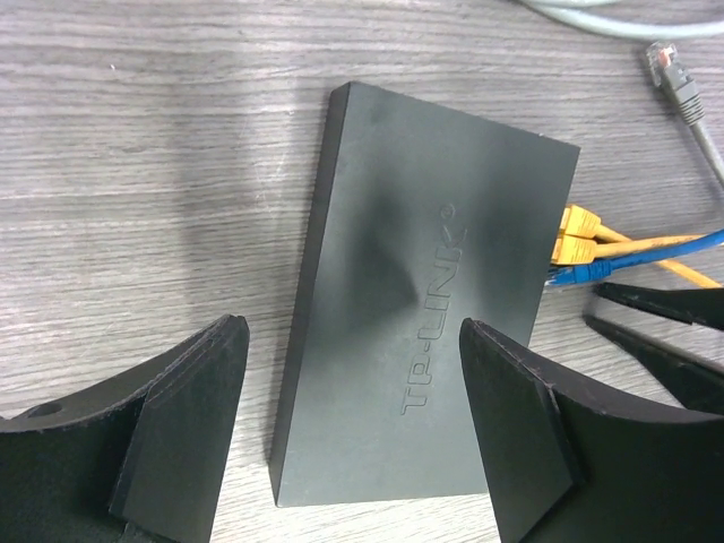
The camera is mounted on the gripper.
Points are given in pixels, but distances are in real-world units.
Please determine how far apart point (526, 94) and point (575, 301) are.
106 millimetres

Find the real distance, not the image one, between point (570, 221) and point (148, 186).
170 millimetres

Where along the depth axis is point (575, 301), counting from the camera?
227 millimetres

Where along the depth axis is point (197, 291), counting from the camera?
165 millimetres

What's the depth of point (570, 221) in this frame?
194 millimetres

